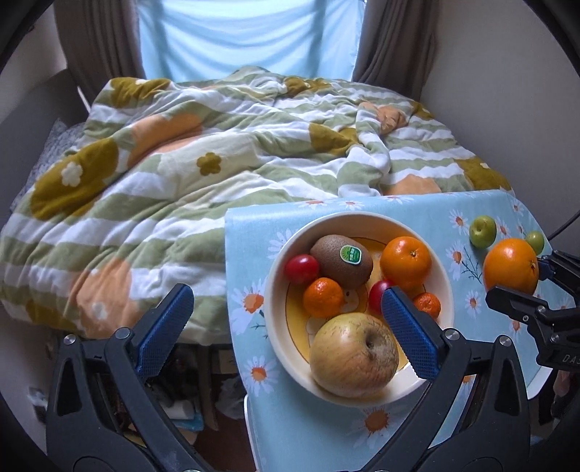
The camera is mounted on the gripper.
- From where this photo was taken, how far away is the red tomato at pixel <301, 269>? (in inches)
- 7.8 in
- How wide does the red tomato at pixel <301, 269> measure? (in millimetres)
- 32 mm
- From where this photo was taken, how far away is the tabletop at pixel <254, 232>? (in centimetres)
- 26.0 cm
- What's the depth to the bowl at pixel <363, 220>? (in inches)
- 9.5 in
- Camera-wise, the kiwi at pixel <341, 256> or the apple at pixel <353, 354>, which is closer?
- The apple
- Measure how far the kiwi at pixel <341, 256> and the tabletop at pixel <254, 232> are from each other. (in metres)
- 0.108 m
